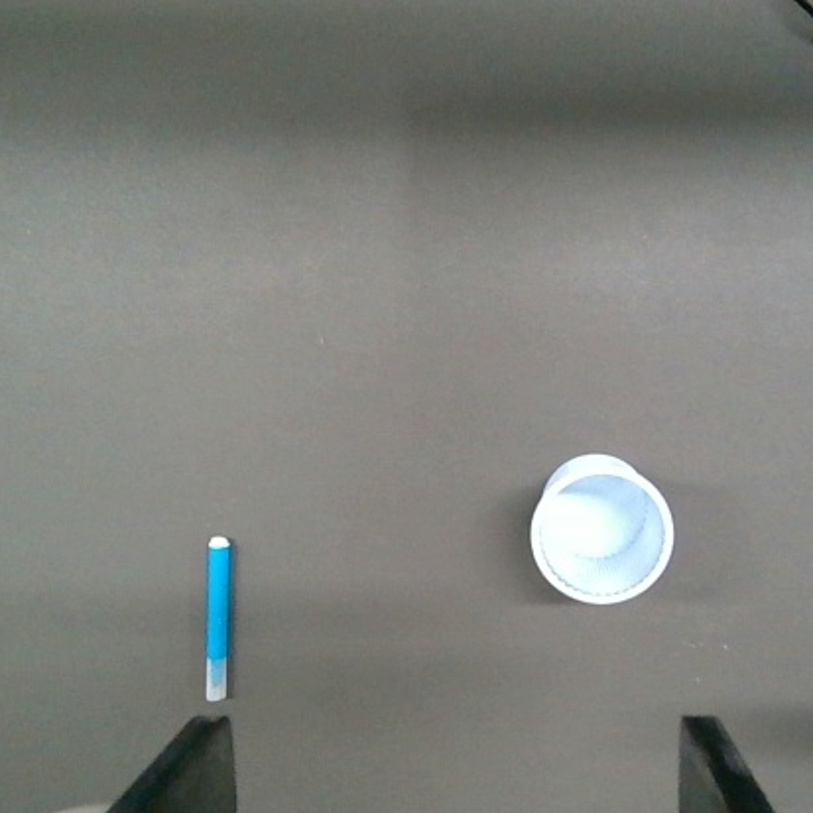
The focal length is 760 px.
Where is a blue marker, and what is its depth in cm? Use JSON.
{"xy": [217, 550], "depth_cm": 59.3}
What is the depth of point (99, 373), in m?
0.59
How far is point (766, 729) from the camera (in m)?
0.60
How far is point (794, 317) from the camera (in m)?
0.56
